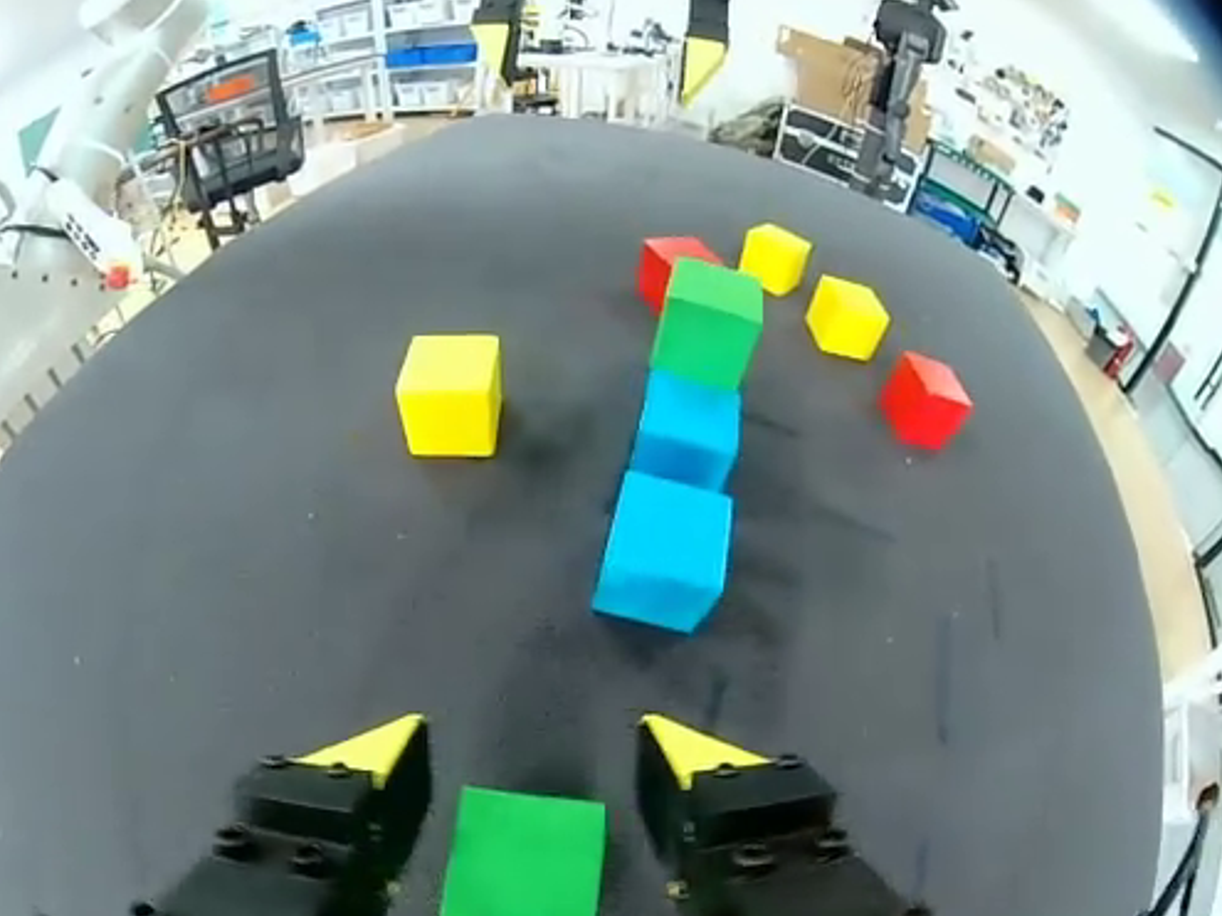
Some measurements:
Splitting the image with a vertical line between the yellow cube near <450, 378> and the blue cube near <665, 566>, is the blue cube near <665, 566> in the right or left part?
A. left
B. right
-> B
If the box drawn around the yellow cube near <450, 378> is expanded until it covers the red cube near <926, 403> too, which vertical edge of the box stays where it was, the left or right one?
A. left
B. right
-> A
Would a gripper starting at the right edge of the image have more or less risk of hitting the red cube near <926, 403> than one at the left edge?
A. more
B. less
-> A
